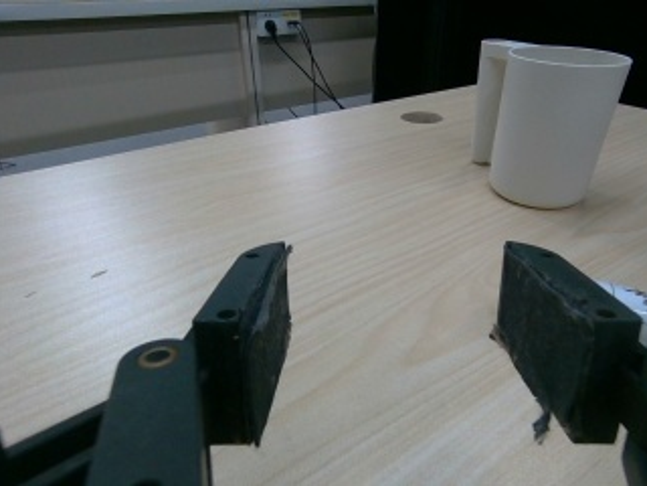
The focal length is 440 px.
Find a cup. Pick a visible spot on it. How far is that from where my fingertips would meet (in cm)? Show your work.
Where the fingertips would meet: pixel (397, 272), depth ≈ 11.4 cm
Cup: pixel (548, 86), depth ≈ 26.3 cm
Forward = object depth − fingertip depth = 26.3 − 11.4 = 14.9 cm
Right of the fingertips ≈ 10.4 cm
Down from the fingertips ≈ -10.2 cm
Total distance = √(forward² + right² + down²) = √(14.9² + 10.4² + (-10.2)²) = 20.8 cm
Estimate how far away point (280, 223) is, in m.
0.290
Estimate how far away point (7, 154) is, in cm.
128.0
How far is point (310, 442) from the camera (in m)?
0.156
